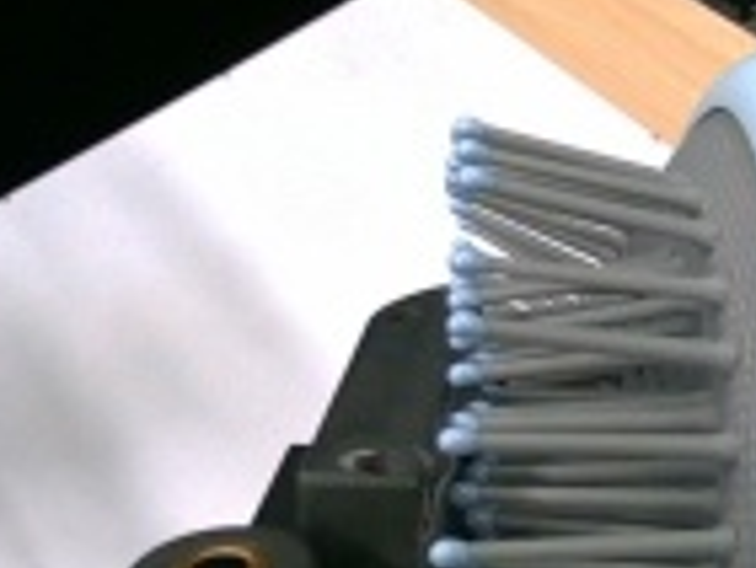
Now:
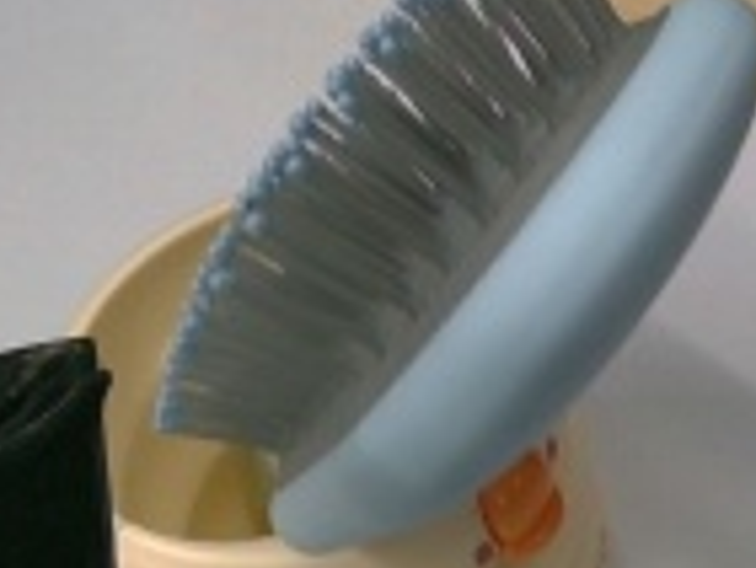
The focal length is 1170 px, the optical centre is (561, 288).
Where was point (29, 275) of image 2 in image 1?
hidden
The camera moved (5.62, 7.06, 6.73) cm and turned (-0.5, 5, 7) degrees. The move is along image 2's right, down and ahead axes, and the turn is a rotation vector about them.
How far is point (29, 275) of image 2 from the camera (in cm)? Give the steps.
Same point in image 1: hidden, so can't triangulate
Estimated depth ≈ 37.6 cm
